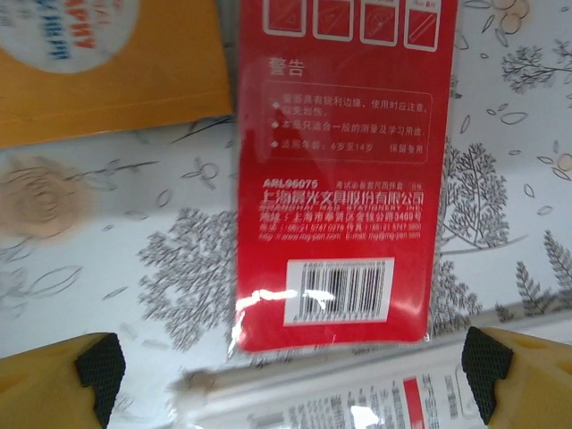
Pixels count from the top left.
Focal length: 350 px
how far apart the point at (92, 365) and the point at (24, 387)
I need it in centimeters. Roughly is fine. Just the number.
2
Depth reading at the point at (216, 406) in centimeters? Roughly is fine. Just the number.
15
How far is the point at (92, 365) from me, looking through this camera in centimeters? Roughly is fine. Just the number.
8
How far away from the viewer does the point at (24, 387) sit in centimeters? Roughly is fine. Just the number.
6
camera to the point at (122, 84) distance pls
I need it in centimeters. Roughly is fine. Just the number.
12
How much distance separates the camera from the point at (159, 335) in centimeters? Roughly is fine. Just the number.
14
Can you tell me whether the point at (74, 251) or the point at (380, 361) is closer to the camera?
point at (74, 251)
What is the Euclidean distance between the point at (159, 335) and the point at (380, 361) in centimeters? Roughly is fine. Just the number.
9
